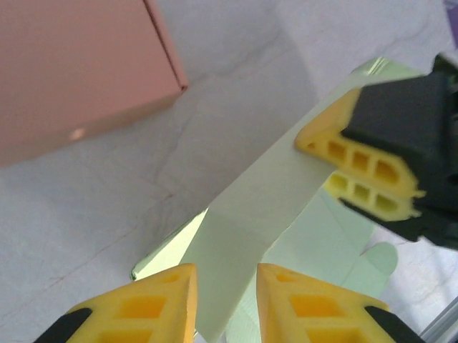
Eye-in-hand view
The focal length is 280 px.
* **sideways alignment to the green paper at (x=240, y=236):** 0.2 inches to the right
